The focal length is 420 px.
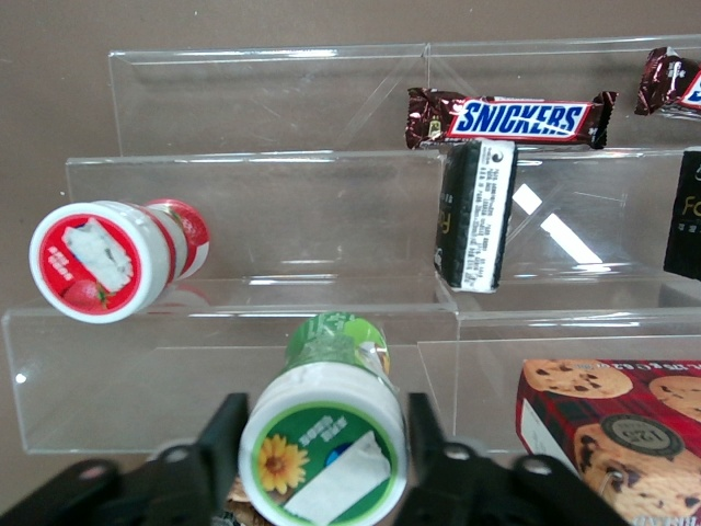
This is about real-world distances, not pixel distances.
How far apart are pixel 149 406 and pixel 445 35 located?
32.4 cm

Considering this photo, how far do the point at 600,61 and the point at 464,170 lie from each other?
0.212 metres

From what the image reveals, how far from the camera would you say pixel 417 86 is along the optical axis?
12.99 inches

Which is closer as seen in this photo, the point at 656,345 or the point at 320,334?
the point at 320,334

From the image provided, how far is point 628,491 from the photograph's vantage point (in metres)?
0.132

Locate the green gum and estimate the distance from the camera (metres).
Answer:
[325, 437], 0.129 metres

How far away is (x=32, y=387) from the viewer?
0.216 metres

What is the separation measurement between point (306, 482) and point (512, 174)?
6.33 inches

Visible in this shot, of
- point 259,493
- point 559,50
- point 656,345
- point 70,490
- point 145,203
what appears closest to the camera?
point 70,490

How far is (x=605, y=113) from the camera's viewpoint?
0.288m

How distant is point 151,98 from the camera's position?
0.333 meters

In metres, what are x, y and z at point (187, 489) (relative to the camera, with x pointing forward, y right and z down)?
(0.090, -0.036, 0.049)

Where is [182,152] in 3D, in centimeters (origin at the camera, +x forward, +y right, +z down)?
(34.1, -14.1, -9.0)

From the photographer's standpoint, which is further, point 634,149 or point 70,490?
point 634,149

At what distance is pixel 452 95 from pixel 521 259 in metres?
0.144

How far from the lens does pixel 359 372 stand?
142mm

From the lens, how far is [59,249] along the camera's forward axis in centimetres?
18.2

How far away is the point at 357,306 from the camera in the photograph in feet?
0.695
